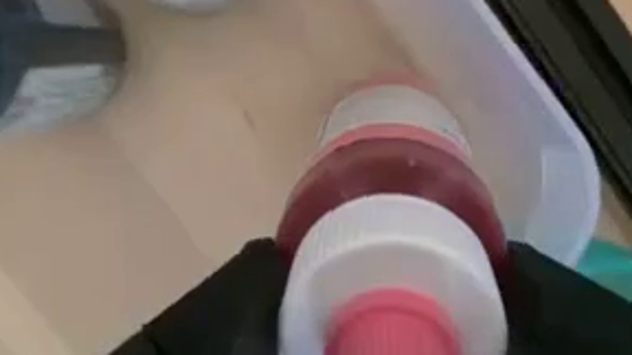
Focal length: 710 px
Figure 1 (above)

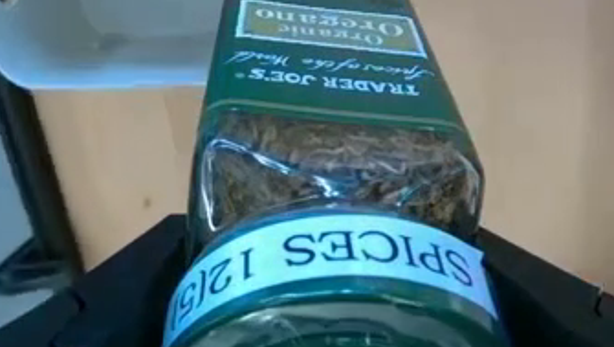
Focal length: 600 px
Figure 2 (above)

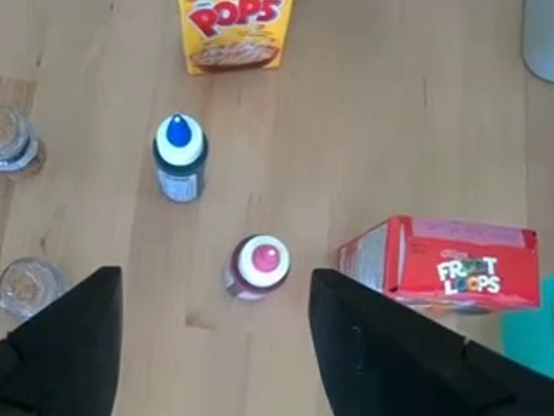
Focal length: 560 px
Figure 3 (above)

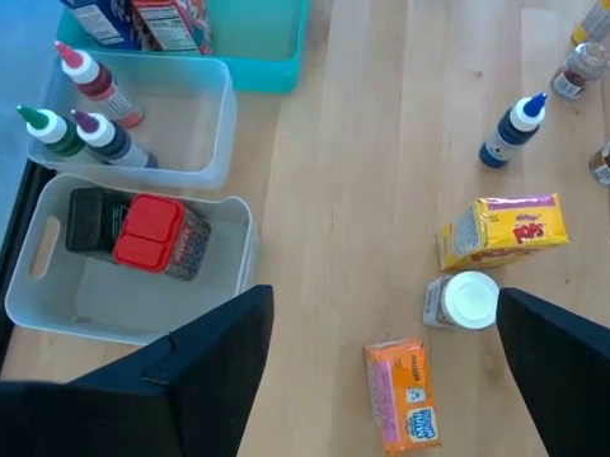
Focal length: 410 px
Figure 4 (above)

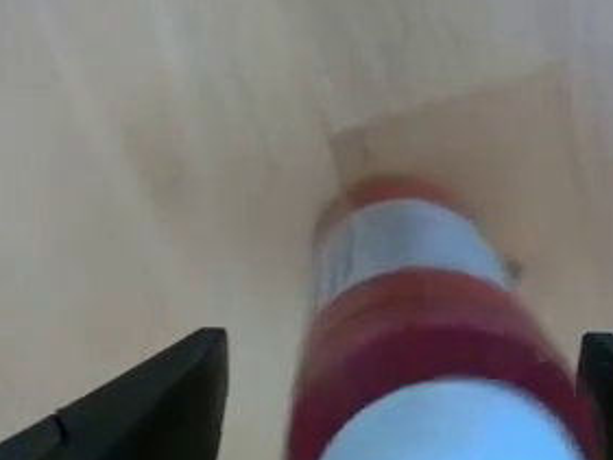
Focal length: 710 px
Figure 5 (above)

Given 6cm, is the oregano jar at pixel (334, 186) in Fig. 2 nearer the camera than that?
No.
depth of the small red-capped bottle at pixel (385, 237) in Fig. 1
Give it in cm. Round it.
8cm.
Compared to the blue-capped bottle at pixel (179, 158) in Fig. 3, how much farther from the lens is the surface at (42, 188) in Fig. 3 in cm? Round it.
7cm.
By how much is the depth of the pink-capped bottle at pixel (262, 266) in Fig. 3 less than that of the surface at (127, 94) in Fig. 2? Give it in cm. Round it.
5cm.
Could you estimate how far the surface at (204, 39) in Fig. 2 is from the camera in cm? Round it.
34cm.
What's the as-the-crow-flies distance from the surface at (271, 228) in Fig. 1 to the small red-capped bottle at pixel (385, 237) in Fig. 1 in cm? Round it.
11cm.
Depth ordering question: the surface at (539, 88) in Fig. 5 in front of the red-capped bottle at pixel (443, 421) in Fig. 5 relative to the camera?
No.
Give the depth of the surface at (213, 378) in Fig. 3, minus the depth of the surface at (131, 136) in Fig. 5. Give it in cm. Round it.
24cm.
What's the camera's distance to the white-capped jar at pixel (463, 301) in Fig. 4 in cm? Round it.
31cm.
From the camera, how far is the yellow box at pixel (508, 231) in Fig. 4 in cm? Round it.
30cm.
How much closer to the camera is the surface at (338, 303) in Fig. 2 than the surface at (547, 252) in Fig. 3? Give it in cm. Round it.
37cm.
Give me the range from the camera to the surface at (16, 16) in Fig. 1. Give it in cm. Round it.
11cm.
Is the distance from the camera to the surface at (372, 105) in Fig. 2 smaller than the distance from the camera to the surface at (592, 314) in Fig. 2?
No.
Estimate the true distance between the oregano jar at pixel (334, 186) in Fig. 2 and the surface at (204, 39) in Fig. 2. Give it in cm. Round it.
27cm.
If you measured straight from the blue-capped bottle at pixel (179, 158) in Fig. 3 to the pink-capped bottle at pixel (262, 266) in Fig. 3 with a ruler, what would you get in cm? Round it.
8cm.
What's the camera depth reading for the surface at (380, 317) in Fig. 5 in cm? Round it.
8cm.
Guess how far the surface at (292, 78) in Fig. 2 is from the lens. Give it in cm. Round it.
10cm.
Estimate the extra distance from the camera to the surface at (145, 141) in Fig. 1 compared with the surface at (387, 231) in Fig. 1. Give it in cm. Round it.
11cm.
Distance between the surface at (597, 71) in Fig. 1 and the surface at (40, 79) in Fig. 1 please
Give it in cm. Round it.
13cm.
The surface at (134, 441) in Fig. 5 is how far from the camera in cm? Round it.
7cm.
